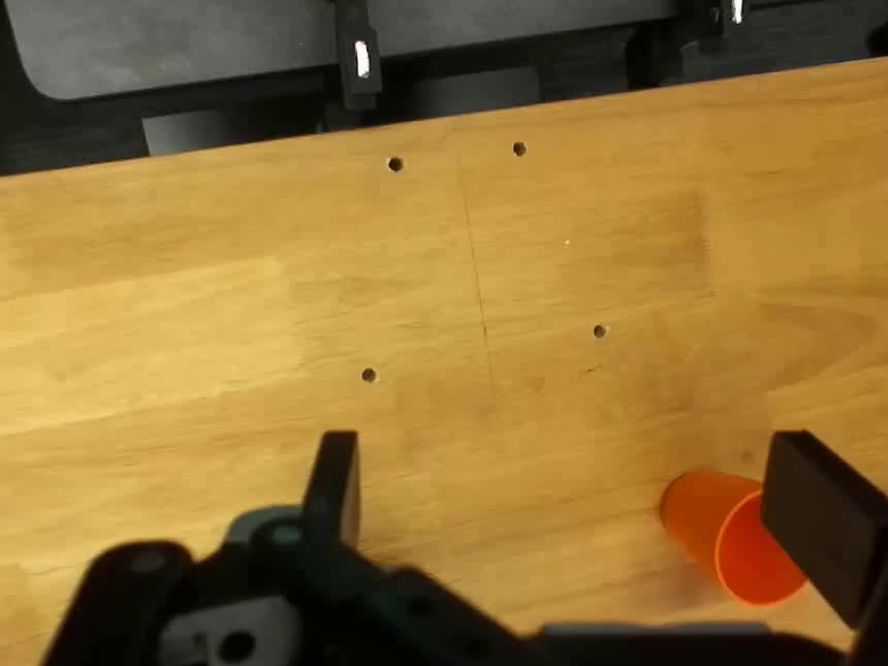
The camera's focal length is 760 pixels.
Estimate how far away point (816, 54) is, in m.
1.362
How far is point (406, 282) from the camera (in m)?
0.479
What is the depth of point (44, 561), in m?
0.456
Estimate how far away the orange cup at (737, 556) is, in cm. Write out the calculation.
Real span ≈ 9.4 cm
Edges: (695, 470), (761, 605)
Span in the image = √((761 - 695)² + (605 - 470)²) = 150 px
Depth = focal length · real span / span in the image = 760 · 9.4 / 150 = 47.6 cm
